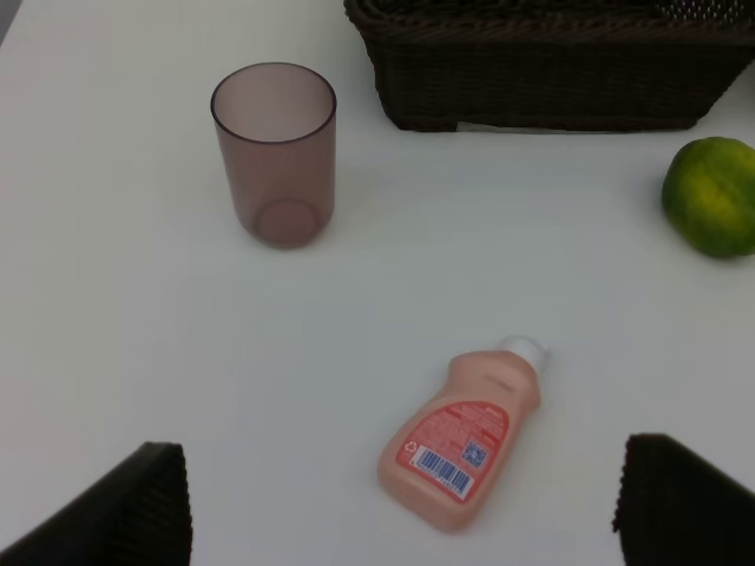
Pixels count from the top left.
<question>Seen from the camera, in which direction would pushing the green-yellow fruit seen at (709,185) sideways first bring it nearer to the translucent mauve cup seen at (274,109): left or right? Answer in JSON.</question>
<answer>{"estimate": "left"}</answer>
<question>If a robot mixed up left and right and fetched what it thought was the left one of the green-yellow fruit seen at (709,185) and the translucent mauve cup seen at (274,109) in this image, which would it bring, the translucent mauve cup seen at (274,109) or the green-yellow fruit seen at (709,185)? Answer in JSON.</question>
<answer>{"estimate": "the green-yellow fruit"}</answer>
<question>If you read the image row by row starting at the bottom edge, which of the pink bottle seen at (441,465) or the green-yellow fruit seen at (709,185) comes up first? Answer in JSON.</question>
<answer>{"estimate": "the pink bottle"}</answer>
